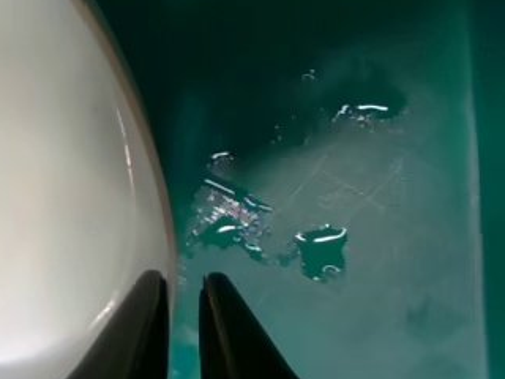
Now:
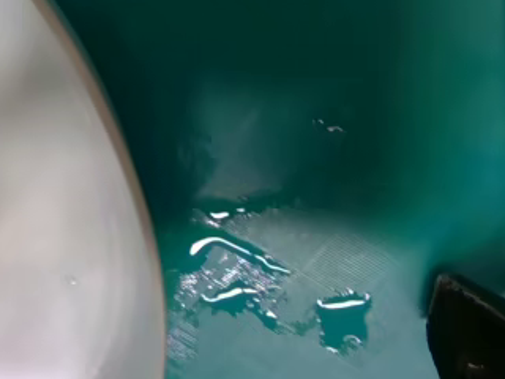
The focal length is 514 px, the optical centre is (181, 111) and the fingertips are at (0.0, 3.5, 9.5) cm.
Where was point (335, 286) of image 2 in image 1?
[313, 221]
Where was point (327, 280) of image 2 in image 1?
[305, 216]
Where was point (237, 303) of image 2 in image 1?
[225, 238]
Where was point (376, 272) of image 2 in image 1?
[350, 208]
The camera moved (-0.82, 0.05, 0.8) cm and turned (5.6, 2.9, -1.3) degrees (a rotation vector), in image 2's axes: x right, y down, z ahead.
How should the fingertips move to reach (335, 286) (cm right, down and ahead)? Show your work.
Same point in image 1: (313, 221)
Lens distortion: small
Corrected for the turn = (313, 221) rotated by (-5.6, -2.9, 1.3) degrees = (286, 276)
Parallax in x = 286 - 335 = -49 px
Pixels from centre = 286 - 181 = 105 px
Depth = (focal length * move right - pixels from centre * move ahead) / parallax = (514 * (-0.82) - 105 * 0.8) / (-49) = (-421.48 - 84) / (-49) = -505.48 / (-49) = 10.3 cm
Right of the camera = (x - centre x) * depth / focal length = (335 - 181) * 10.3 / 514 = 3.1 cm
Down from the camera = (y - centre y) * depth / focal length = (286 - 111) * 10.3 / 514 = 3.5 cm
From the fingertips = (right, down, depth) - fingertips = (3.1, 3.5, 10.3) - (0.0, 3.5, 9.5) = (3.1, 0.0, 0.8) cm
If I closed now, would that point be between the fingertips? maybe
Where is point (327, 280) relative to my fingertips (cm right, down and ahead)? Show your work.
Same point in image 1: (305, 216)
Lens distortion: small
Corrected for the turn = (305, 216) rotated by (-5.6, -2.9, 1.3) degrees = (278, 271)
Parallax in x = 278 - 327 = -49 px
Pixels from centre = 278 - 181 = 97 px
Depth = (focal length * move right - pixels from centre * move ahead) / parallax = (514 * (-0.82) - 97 * 0.8) / (-49) = (-421.48 - 77.6) / (-49) = -499.08 / (-49) = 10.2 cm
Right of the camera = (x - centre x) * depth / focal length = (327 - 181) * 10.2 / 514 = 2.9 cm
Down from the camera = (y - centre y) * depth / focal length = (280 - 111) * 10.2 / 514 = 3.4 cm
From the fingertips = (right, down, depth) - fingertips = (2.9, 3.4, 10.2) - (0.0, 3.5, 9.5) = (2.9, -0.1, 0.7) cm
If I closed now, would that point be between the fingertips? maybe
